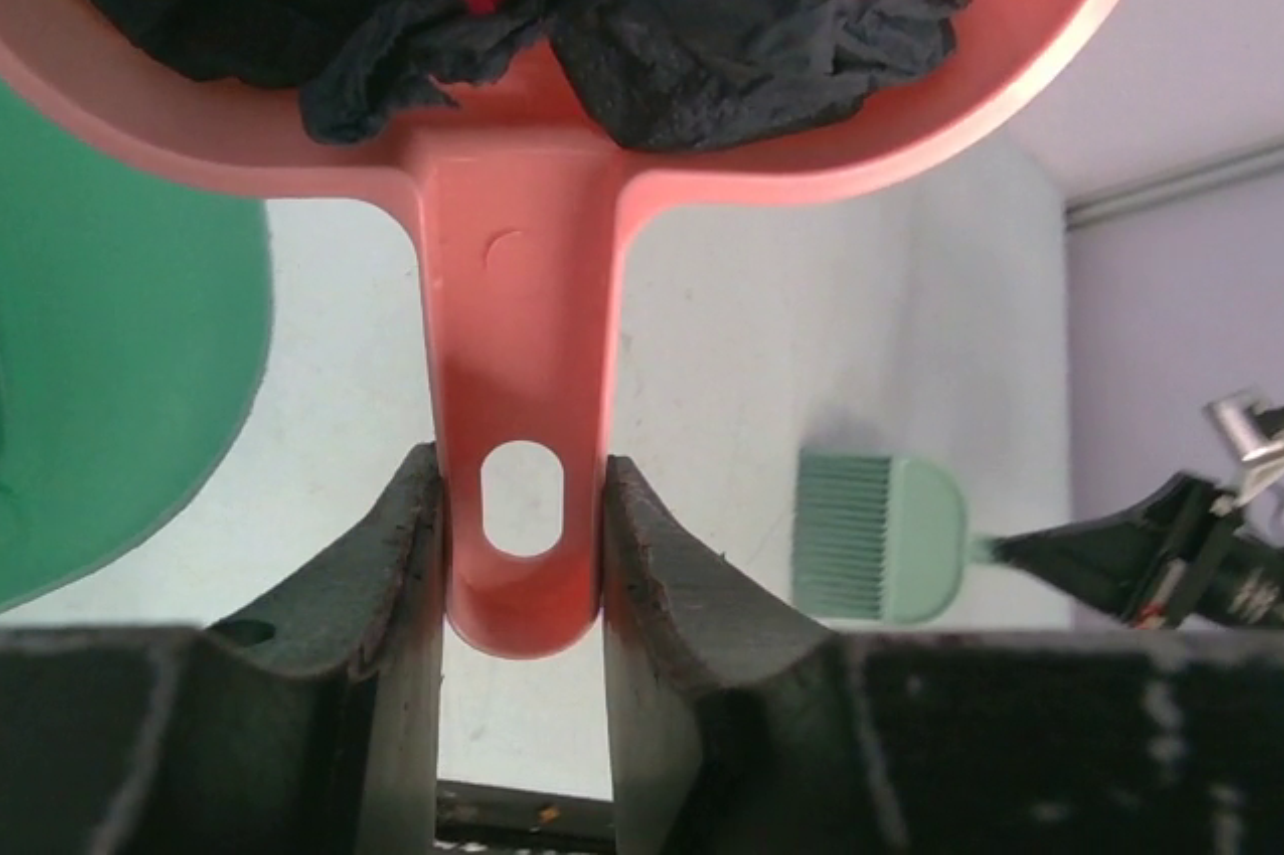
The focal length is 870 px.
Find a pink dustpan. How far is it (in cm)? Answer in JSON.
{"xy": [508, 186], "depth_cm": 10.9}
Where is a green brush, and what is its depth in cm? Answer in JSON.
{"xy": [882, 544], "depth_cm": 59.6}
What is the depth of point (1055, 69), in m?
0.099
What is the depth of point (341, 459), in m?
0.425
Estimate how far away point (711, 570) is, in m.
0.096
